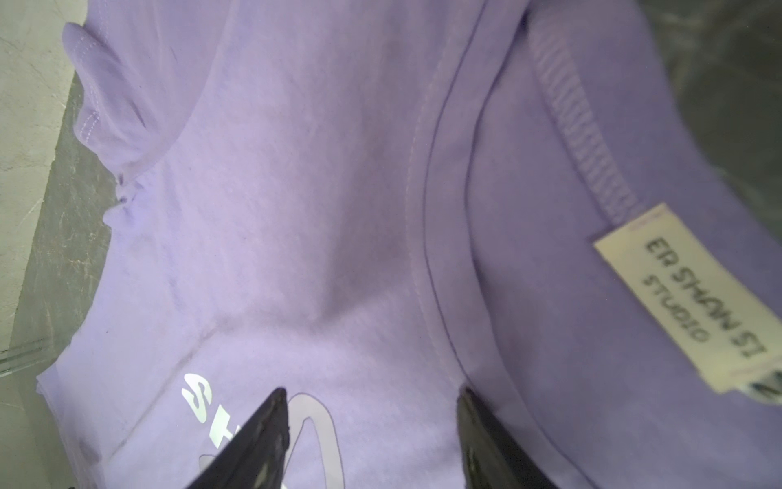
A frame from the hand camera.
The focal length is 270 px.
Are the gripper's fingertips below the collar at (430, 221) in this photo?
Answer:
Yes
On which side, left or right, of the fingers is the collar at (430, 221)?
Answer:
Right
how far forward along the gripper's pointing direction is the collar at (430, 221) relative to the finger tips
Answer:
0.9 in
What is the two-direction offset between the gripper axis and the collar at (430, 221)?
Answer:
Right by 0.8 in and up by 2.1 in
